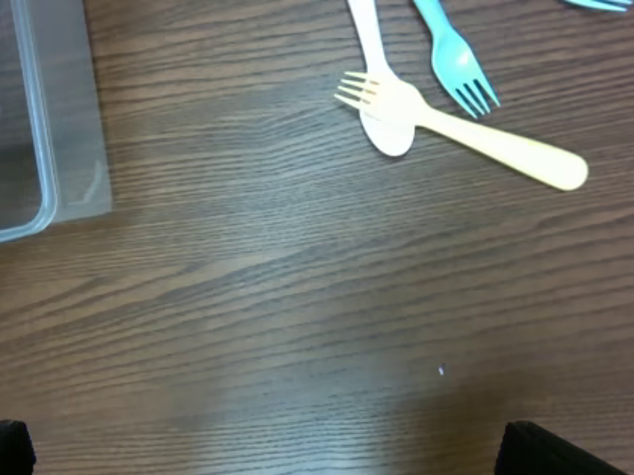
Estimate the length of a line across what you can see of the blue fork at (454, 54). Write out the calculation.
Physical size ≈ 2.4 cm
Endpoints: (433, 67), (469, 46)
Apparent size = √((469 - 433)² + (67 - 46)²) = 42 px
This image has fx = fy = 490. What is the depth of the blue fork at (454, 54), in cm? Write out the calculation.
Distance = focal length · physical size / apparent size = 490 · 2.4 / 42 = 28.0 cm
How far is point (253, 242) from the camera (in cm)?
33.9
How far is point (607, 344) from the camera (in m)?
0.31
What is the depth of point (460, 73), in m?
0.30
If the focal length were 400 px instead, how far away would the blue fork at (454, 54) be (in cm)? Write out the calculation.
Distance = focal length · physical size / apparent size = 400 · 2.4 / 42 = 22.9 cm
